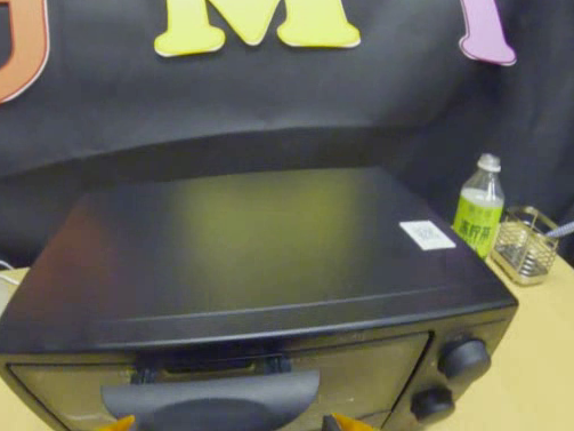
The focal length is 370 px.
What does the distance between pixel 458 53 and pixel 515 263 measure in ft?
1.67

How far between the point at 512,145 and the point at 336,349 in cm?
83.3

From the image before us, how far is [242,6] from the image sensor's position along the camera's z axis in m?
0.55

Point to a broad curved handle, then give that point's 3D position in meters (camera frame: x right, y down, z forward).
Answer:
(210, 404), at (-0.030, 0.087, 0.128)

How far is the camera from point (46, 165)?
565mm

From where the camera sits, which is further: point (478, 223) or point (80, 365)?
point (478, 223)

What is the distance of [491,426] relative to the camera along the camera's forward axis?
9.78 inches

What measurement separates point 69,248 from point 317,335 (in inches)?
7.20

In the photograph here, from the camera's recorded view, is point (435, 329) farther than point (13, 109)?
No

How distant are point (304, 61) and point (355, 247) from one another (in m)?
0.52

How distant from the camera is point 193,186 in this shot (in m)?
0.31

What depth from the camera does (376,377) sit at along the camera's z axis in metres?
0.18

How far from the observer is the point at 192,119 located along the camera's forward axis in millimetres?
606

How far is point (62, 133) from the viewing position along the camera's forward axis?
554 millimetres

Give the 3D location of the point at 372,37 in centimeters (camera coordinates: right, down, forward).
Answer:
(17.4, -40.1, 61.3)

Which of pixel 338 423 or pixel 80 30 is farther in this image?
pixel 80 30

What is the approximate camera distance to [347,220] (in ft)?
0.83

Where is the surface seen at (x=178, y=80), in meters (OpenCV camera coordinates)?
(-0.175, -0.276, 0.579)
